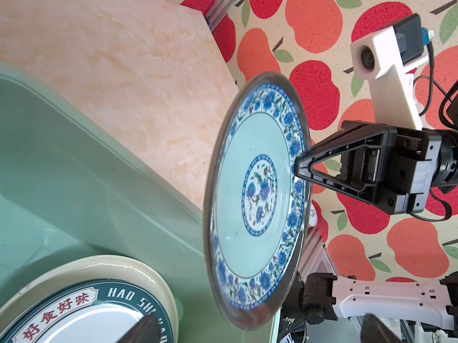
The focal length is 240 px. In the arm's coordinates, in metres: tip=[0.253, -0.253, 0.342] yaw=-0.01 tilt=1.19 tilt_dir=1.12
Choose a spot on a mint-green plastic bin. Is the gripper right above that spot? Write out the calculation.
Mint-green plastic bin: at (36, 194)
Going straight down, the gripper lands at: (71, 334)
Error right in the picture: about -0.078 m
Error up in the picture: about 0.127 m
Picture right, in the arm's axes = (cos(yaw), sin(yaw)) = (cos(-0.01), sin(-0.01)) = (1.000, -0.010)
Picture up, in the arm's axes = (-sin(yaw), cos(yaw)) = (0.010, 1.000)
Move = error right * picture right + error up * picture up = -0.078 * (1.000, -0.010) + 0.127 * (0.010, 1.000) = (-0.077, 0.128) m
Target = tip + move = (0.253, -0.253) + (-0.077, 0.128) = (0.176, -0.125) m
Distance to move = sqrt((-0.077)^2 + 0.128^2) = 0.149 m
Lined up (within 0.02 m)? 0.149 >= 0.02, so no
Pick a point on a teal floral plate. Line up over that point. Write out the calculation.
Teal floral plate: at (256, 196)
Going straight down, the gripper lands at: (71, 334)
Error right in the picture: about 0.023 m
Error up in the picture: about 0.073 m
Picture right, in the arm's axes = (cos(yaw), sin(yaw)) = (cos(-0.01), sin(-0.01)) = (1.000, -0.010)
Picture up, in the arm's axes = (-sin(yaw), cos(yaw)) = (0.010, 1.000)
Move = error right * picture right + error up * picture up = 0.023 * (1.000, -0.010) + 0.073 * (0.010, 1.000) = (0.024, 0.073) m
Target = tip + move = (0.253, -0.253) + (0.024, 0.073) = (0.277, -0.180) m
Distance to move = sqrt(0.024^2 + 0.073^2) = 0.077 m
Lined up before moving (within 0.02 m)? 0.077 >= 0.02, so no
